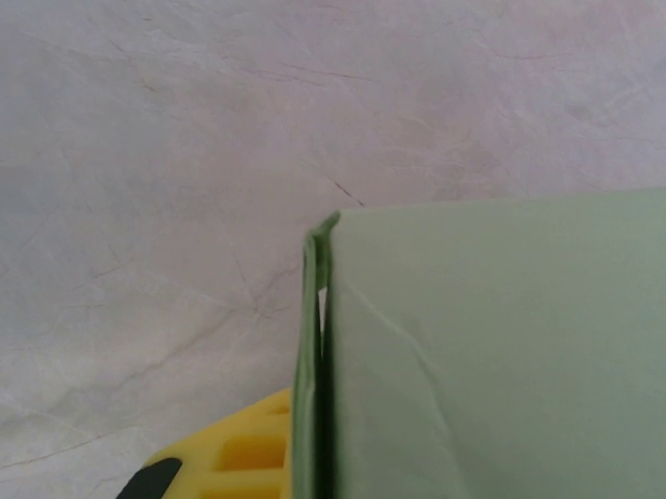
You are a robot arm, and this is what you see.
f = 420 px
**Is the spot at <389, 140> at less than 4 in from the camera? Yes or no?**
no

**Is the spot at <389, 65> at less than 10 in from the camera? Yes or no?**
yes

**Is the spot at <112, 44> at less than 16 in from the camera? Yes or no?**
yes

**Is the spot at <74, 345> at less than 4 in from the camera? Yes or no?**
no

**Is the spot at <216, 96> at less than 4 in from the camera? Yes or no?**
no

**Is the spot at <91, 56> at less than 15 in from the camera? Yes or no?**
yes

